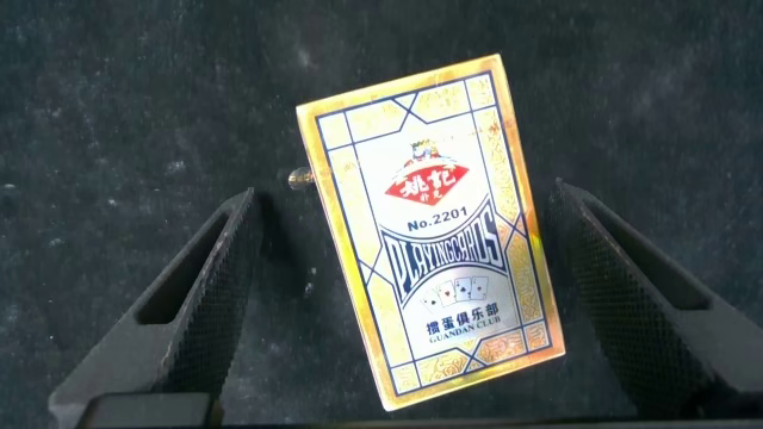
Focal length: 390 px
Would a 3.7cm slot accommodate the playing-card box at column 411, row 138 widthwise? No
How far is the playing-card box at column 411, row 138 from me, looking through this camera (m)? Roughly 0.11m from the viewpoint.
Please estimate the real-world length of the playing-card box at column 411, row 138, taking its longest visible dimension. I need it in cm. 10cm or so.
